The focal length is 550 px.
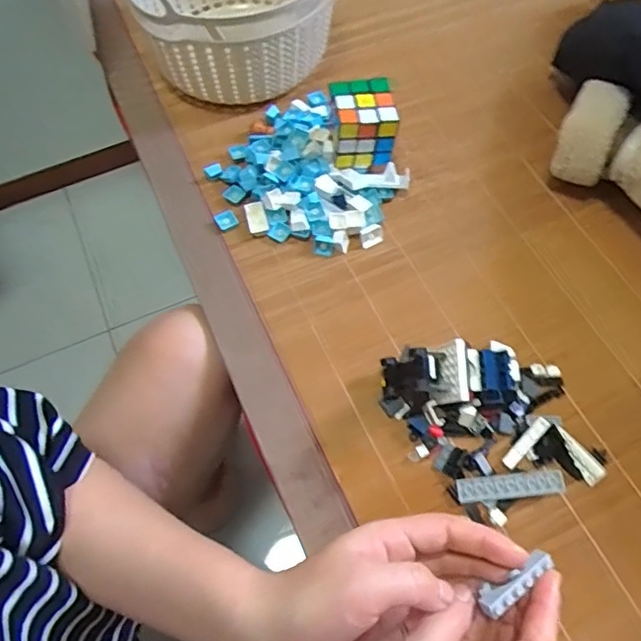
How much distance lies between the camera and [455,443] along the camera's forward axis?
1.457 feet

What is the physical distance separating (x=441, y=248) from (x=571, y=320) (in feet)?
0.445

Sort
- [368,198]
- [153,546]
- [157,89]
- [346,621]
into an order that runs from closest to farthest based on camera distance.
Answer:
[346,621] < [153,546] < [368,198] < [157,89]

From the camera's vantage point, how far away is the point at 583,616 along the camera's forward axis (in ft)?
1.256

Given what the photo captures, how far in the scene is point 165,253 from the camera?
1.194 m

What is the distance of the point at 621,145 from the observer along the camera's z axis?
50.3 cm

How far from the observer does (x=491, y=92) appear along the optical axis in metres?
0.643

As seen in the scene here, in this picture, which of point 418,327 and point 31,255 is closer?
point 418,327

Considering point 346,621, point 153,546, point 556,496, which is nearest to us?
point 346,621

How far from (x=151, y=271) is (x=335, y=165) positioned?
76.8 cm

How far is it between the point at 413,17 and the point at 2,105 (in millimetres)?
633

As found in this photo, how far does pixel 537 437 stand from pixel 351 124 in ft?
1.064

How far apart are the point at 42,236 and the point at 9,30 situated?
1.407 ft

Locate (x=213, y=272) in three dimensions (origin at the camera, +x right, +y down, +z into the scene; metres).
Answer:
(-0.099, -0.044, 0.505)

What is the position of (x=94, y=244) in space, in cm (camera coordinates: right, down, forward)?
(-47.2, -15.9, 114.1)

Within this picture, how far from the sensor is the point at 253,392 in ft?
1.532

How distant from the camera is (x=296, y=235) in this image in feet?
1.757

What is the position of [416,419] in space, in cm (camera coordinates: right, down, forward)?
(7.9, 8.2, 45.1)

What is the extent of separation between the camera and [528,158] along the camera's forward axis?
1.925 feet

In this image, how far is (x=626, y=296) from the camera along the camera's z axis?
1.678 ft

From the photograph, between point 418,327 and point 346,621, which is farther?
point 418,327

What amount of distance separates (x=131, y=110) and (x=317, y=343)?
0.378 m
